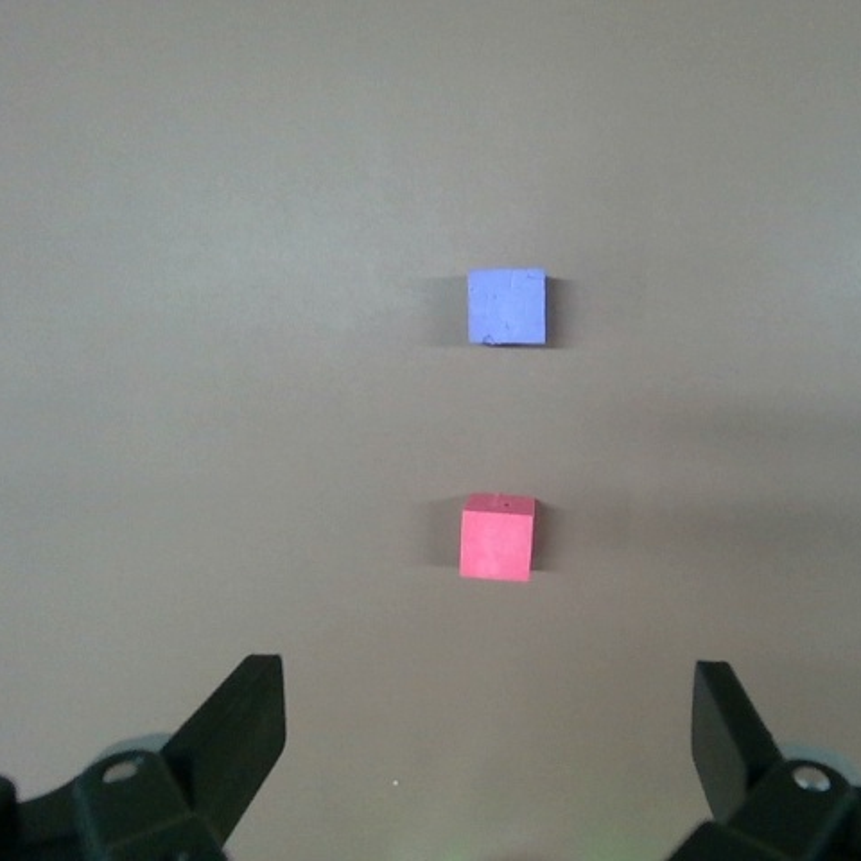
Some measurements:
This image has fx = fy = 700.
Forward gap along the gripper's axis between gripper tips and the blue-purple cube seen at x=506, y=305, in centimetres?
Around 40.8 centimetres
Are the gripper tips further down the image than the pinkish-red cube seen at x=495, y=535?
Yes
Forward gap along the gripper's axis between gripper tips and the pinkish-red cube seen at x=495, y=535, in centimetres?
Around 42.0 centimetres
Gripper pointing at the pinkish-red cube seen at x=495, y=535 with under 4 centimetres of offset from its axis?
No
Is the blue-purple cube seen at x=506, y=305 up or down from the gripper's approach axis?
Up
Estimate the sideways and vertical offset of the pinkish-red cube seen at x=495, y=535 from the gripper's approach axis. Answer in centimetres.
Left 2.2 centimetres, down 5.7 centimetres
